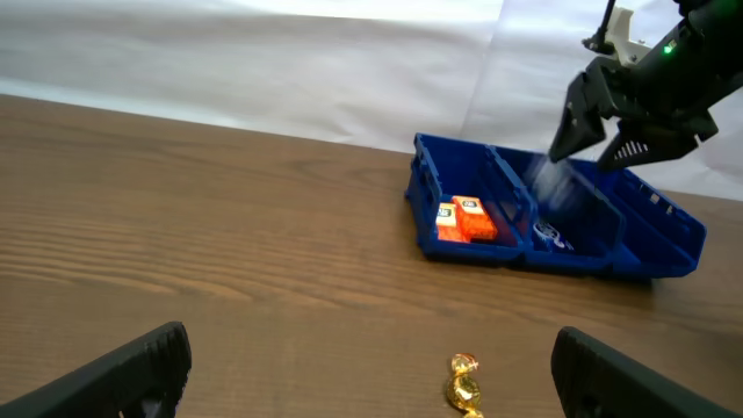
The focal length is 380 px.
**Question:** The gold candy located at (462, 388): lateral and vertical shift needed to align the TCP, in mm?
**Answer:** 62 mm to the right and 153 mm down to line up with the gold candy located at (462, 388).

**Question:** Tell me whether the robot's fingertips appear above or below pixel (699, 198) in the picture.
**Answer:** In the picture, the robot's fingertips are below pixel (699, 198).

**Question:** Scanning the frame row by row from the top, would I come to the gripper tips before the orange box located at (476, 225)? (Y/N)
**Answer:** N.

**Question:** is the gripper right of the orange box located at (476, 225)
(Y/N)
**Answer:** N

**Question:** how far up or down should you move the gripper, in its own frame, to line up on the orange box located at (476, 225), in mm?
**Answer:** The up/down offset of the orange box located at (476, 225) from the tool axis, in the end effector's frame, is 119 mm down.

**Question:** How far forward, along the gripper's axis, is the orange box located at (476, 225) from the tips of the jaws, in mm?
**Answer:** Close to 285 mm.

